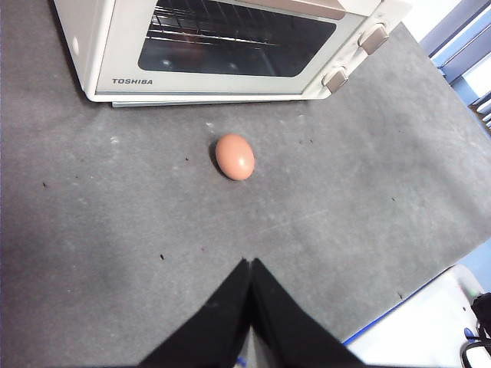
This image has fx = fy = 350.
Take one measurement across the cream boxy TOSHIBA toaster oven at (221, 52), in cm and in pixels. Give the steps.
Actual size ≈ 36.1 cm
Edge pixels: (70, 52), (372, 52)
Apparent size = 372 − 70 = 302 px
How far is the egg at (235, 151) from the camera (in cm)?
43.6
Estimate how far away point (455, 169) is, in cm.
72.9
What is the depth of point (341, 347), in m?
0.07
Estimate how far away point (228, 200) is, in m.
0.41
